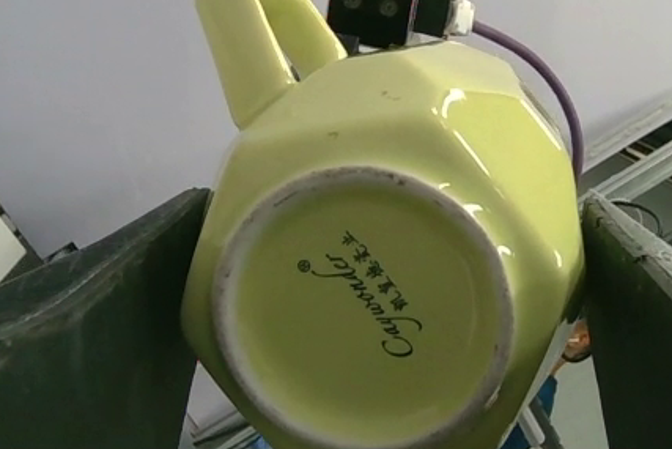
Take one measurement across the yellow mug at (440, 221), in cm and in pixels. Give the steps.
True span ~ 6.1 cm
Edge pixels: (207, 211), (578, 228)
Span in the image = sqrt((578 - 207)**2 + (228 - 211)**2) = 371 px
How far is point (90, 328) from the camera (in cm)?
8.6
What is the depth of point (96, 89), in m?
0.761
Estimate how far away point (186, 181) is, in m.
0.813
